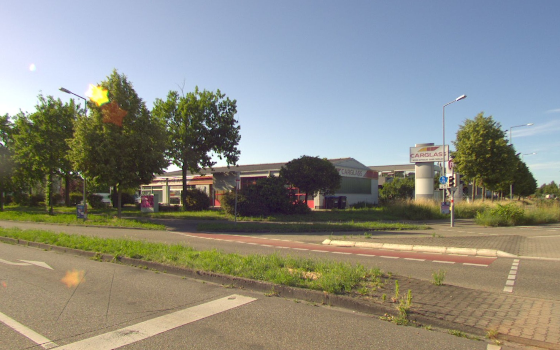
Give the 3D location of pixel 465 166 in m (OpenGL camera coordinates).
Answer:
(15.10, 0.65, -31.91)

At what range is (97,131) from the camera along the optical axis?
25.2 meters

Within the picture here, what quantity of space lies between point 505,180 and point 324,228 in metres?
21.2

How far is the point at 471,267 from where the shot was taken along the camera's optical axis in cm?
895

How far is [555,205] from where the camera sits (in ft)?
107

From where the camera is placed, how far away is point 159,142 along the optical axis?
2543 centimetres

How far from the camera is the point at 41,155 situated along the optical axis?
1113 inches

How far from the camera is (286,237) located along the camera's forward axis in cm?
1724

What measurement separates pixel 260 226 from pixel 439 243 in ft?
35.5

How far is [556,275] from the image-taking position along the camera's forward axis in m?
7.88

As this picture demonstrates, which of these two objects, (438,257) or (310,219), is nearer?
(438,257)

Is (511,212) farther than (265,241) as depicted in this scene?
Yes

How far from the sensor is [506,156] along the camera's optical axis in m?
30.9

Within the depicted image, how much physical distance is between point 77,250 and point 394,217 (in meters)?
22.2

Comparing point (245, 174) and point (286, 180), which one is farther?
point (245, 174)

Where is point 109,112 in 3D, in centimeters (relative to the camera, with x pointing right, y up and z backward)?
(-1126, 400, -2470)

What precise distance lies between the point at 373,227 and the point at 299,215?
8076 millimetres

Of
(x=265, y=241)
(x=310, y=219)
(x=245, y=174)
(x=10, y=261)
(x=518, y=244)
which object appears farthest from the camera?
(x=245, y=174)

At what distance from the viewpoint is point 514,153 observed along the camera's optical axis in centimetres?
3122

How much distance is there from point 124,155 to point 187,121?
7.63 meters

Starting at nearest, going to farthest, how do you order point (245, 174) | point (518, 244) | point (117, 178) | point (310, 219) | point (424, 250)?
point (424, 250) → point (518, 244) → point (117, 178) → point (310, 219) → point (245, 174)

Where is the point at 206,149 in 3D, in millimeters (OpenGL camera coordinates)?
(-6047, 2036, -30958)

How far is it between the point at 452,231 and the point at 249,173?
26105 mm
